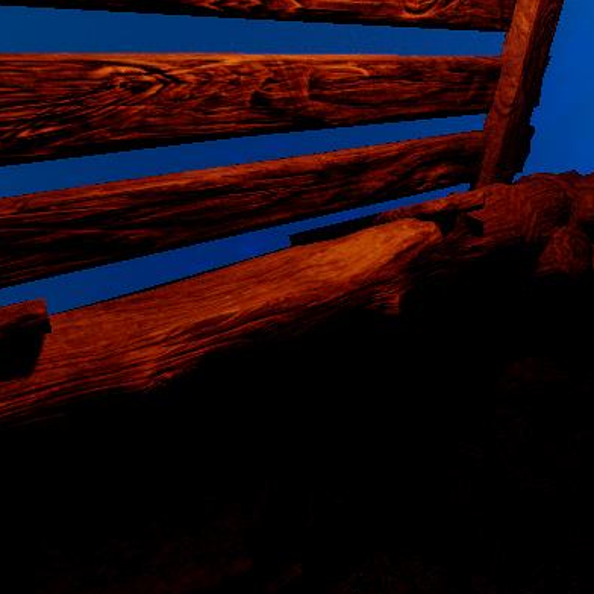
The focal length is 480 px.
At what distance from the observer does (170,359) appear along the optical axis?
1.71 m

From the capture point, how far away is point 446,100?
2703 mm

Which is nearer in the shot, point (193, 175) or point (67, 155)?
point (67, 155)

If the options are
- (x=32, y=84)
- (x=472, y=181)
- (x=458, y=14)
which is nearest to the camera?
(x=32, y=84)

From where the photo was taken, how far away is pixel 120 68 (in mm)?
1702

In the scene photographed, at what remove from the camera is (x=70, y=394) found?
155 cm

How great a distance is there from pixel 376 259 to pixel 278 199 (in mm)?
554

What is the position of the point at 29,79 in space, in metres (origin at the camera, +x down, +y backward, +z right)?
(-0.69, -1.57, -0.84)

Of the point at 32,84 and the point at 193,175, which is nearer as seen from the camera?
the point at 32,84

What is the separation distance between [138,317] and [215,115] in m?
0.87

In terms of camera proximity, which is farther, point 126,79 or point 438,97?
point 438,97

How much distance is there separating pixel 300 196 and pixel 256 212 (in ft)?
0.83

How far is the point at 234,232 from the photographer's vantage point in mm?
2280

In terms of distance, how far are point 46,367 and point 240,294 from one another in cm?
70

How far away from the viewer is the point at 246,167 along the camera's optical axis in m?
2.18

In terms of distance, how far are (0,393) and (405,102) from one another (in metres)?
2.22

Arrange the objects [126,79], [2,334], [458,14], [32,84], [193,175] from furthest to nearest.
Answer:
1. [458,14]
2. [193,175]
3. [126,79]
4. [32,84]
5. [2,334]

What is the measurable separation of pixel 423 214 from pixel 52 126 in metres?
1.70

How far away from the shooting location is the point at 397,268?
7.53ft

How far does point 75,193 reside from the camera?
1823 mm

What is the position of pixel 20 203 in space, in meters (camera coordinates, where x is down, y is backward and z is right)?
(-0.33, -1.73, -0.95)

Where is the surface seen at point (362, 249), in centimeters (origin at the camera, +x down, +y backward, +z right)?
(-23, -228, 32)

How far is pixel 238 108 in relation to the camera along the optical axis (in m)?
2.01
